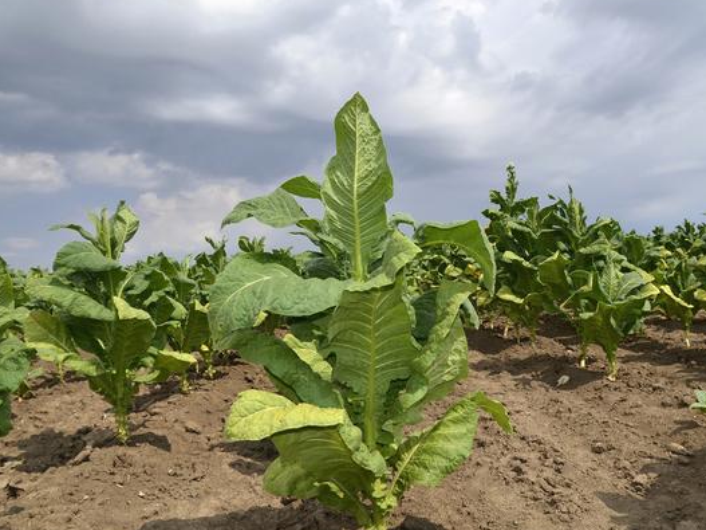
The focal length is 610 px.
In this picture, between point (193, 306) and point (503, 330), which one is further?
point (503, 330)

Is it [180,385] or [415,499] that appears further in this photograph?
[180,385]

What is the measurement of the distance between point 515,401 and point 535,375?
114 centimetres

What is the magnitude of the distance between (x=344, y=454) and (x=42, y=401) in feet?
20.6

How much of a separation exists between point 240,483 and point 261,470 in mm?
266

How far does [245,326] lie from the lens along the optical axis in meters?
2.48

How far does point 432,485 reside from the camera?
289 cm

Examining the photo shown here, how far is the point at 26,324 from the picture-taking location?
4.71 metres

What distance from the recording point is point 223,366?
25.7 ft

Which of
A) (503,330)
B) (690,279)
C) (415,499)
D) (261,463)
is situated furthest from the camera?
(503,330)

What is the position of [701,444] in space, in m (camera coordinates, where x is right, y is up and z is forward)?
(2.88, -1.48, 4.98)

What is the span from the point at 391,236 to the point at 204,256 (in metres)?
7.05

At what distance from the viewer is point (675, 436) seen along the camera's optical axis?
5.21m

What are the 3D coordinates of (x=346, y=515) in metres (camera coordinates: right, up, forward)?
(-0.04, -1.56, 3.78)

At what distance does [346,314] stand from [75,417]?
536cm

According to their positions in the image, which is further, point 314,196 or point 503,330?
point 503,330

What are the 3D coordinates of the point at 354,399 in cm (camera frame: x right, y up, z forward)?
(1, -65, 293)

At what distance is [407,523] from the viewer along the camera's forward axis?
3.66 metres

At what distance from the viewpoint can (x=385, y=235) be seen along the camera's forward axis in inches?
123

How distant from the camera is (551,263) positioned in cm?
702

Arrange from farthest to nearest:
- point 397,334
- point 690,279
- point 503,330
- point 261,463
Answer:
point 503,330 → point 690,279 → point 261,463 → point 397,334

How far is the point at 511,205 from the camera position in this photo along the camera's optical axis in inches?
350

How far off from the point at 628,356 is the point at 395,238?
6386mm
